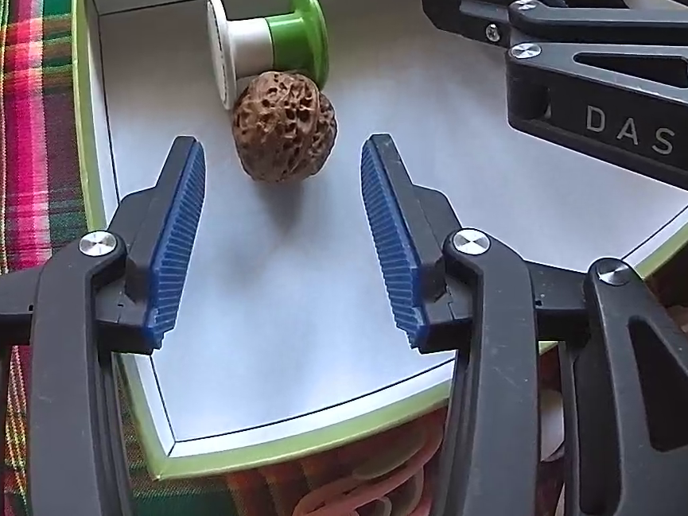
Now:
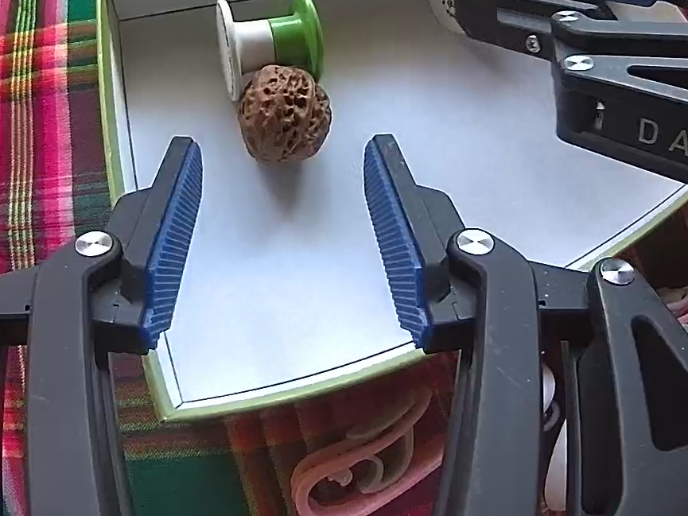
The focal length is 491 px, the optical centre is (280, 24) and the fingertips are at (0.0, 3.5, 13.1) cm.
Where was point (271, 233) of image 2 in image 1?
[269, 257]
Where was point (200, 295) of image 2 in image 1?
[194, 328]
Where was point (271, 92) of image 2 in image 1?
[270, 104]
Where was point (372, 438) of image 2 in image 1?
[381, 478]
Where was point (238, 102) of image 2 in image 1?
[232, 112]
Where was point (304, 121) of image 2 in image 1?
[307, 136]
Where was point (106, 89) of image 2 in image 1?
[81, 94]
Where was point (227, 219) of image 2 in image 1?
[222, 239]
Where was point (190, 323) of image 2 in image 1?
[184, 359]
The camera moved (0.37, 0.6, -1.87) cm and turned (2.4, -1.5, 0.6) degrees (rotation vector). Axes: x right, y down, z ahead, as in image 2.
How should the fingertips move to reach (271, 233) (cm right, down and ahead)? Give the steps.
Same point in image 1: (269, 257)
Lens distortion: too large to triangulate
Estimated depth ≈ 14.2 cm
Right of the camera ≈ -0.3 cm
Down from the camera ≈ 6.4 cm
From the fingertips = (right, down, depth) − fingertips = (-0.3, 6.4, 14.2) − (0.0, 3.5, 13.1) = (-0.3, 2.9, 1.1) cm
Would the fingertips close on that exact spot? no
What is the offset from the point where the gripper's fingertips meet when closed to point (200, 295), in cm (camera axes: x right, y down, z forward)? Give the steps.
Same point in image 1: (194, 328)
Lens distortion: too large to triangulate
Estimated depth ≈ 12.8 cm
Right of the camera ≈ -2.4 cm
Down from the camera ≈ 8.0 cm
From the fingertips = (right, down, depth) − fingertips = (-2.4, 8.0, 12.8) − (0.0, 3.5, 13.1) = (-2.4, 4.5, -0.3) cm
Would the fingertips close on that exact spot? no
